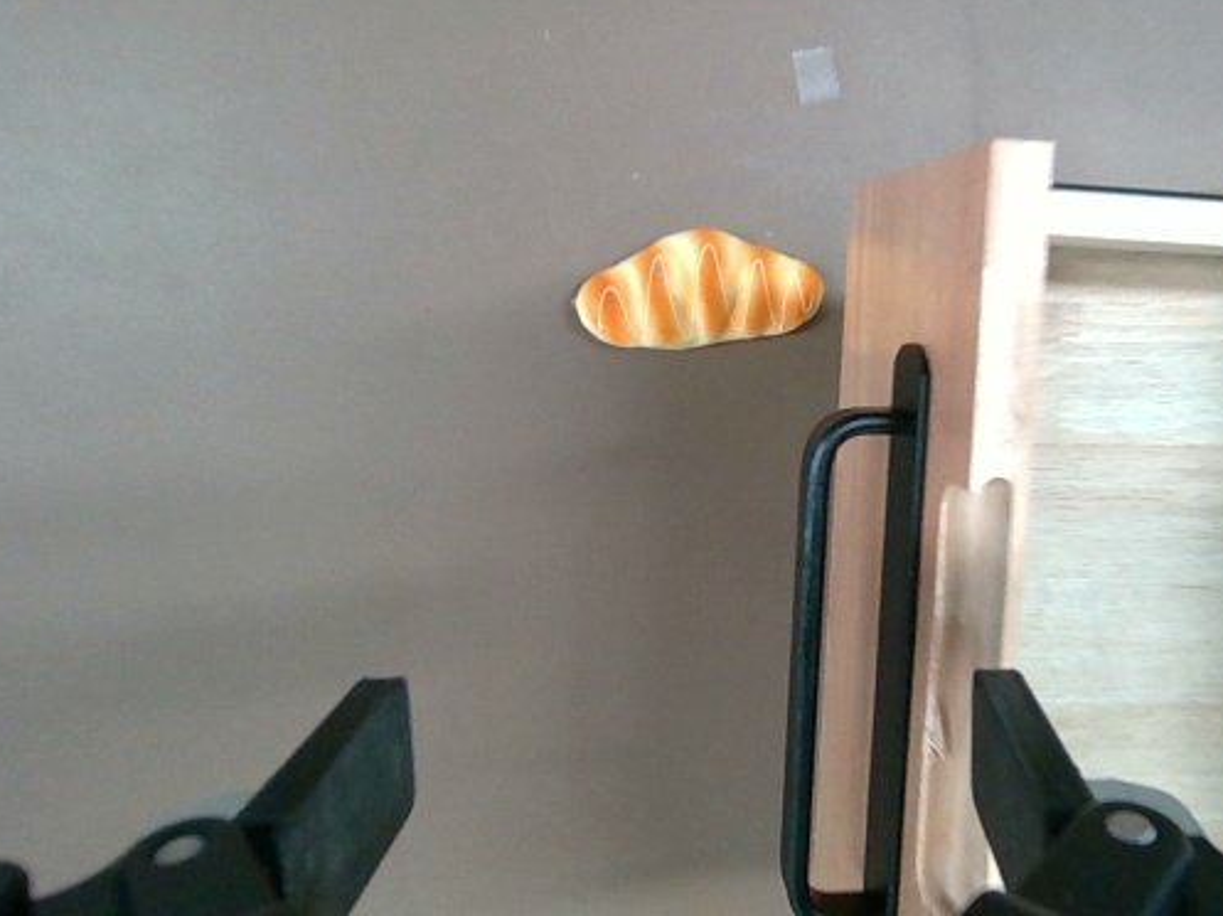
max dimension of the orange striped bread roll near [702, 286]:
0.131 meters
